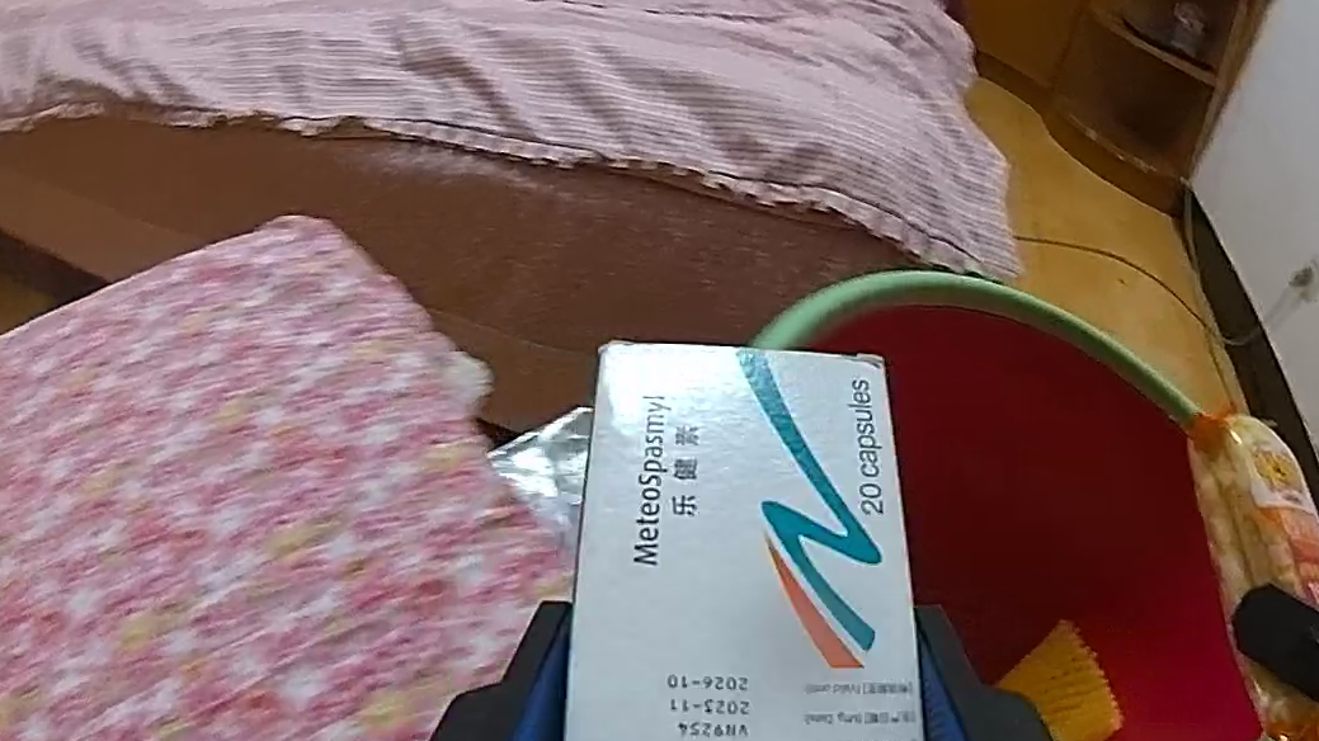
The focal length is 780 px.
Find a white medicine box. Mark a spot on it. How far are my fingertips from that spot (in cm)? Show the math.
Where the fingertips would meet: pixel (750, 625), depth ≈ 13.1 cm
White medicine box: pixel (743, 637), depth ≈ 10.3 cm
Forward = object depth − fingertip depth = 10.3 − 13.1 = -2.8 cm
Right of the fingertips ≈ -0.1 cm
Down from the fingertips ≈ -0.6 cm
Distance = √(forward² + right² + down²) = √((-2.8)² + (-0.1)² + (-0.6)²) = 2.9 cm
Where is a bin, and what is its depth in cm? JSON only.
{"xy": [876, 291], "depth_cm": 30.5}
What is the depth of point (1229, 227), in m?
1.652
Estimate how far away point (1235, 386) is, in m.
1.451
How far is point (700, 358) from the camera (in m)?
0.127
